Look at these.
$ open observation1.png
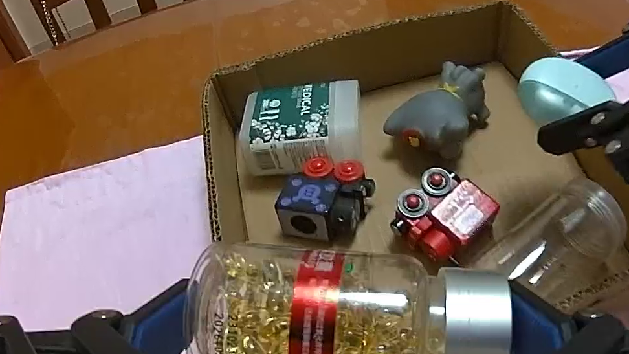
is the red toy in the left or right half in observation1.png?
right
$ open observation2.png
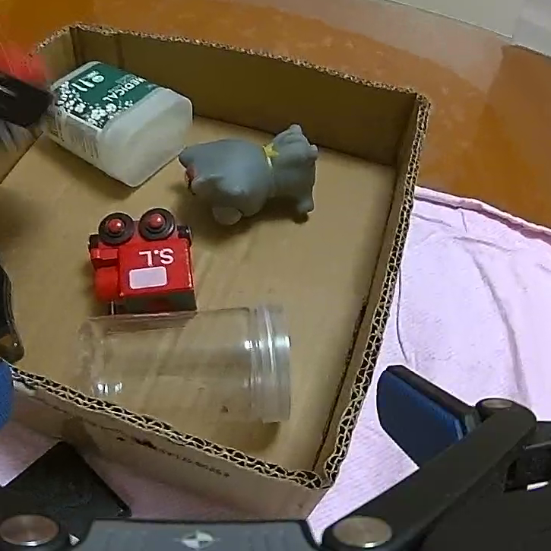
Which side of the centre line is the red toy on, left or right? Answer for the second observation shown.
left
